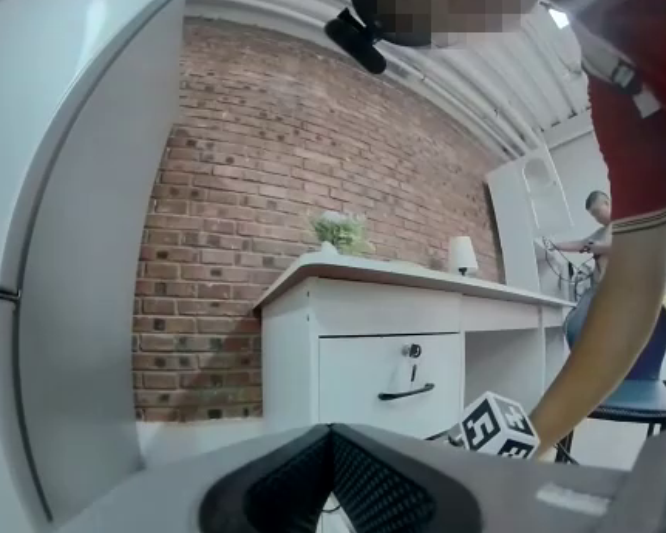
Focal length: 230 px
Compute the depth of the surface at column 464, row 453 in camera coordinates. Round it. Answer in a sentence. The distance between the lens and the surface at column 464, row 453 is 6 centimeters.
